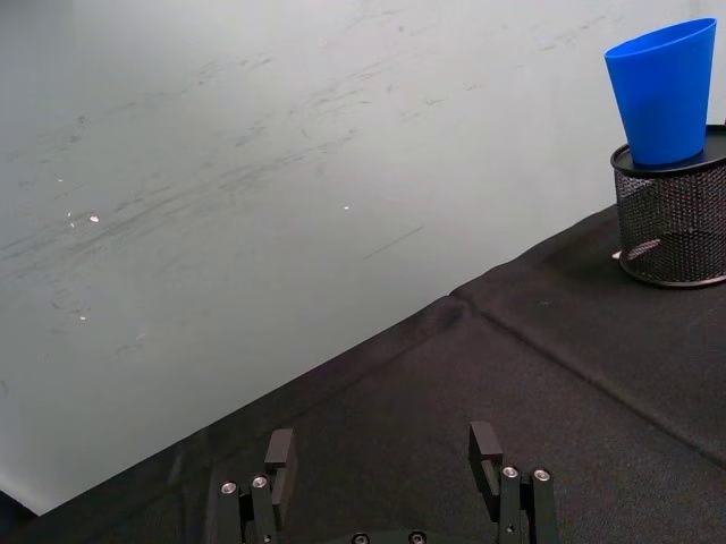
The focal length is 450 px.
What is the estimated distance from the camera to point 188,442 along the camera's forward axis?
39.4 centimetres

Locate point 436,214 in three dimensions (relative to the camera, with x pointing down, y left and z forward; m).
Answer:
(-0.086, -0.121, 0.761)

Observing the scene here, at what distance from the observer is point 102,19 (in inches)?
20.84

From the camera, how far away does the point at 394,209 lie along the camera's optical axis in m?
0.731

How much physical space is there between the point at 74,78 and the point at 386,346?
19.44 inches

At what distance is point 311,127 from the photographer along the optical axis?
25.55 inches

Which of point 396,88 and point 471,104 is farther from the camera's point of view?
point 471,104

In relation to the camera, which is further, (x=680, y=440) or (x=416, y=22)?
(x=416, y=22)

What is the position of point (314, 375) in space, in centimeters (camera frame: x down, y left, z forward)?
(10.3, 4.6, 41.4)

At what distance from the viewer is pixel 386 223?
73.4 centimetres

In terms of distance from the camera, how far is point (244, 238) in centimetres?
66.1

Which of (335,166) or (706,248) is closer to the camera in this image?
(706,248)

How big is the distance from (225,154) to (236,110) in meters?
0.062

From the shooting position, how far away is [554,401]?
0.291 meters

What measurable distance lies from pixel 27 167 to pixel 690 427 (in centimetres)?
69.8

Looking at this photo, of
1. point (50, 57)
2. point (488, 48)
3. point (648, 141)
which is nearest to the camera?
point (648, 141)

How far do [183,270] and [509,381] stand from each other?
494 millimetres

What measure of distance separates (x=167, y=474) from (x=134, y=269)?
0.340 metres

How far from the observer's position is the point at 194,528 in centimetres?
31.0

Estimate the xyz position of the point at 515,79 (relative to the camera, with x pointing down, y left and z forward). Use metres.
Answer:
(-0.309, -0.251, 0.740)

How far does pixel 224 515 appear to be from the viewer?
13.8cm

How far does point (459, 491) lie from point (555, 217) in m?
0.705

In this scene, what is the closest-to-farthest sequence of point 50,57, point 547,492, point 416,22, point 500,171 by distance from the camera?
point 547,492, point 50,57, point 416,22, point 500,171
